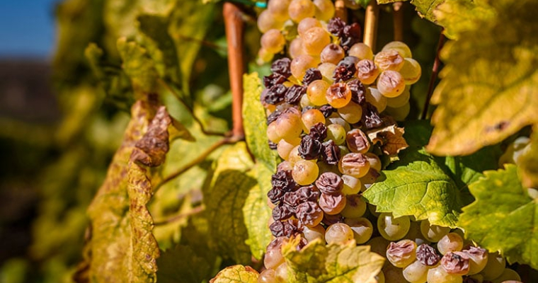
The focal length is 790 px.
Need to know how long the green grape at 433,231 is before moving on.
~1.2 cm
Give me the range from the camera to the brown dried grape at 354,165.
~35.3 cm
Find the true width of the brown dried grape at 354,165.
~1.0 cm
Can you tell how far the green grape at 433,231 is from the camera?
~35.3 cm
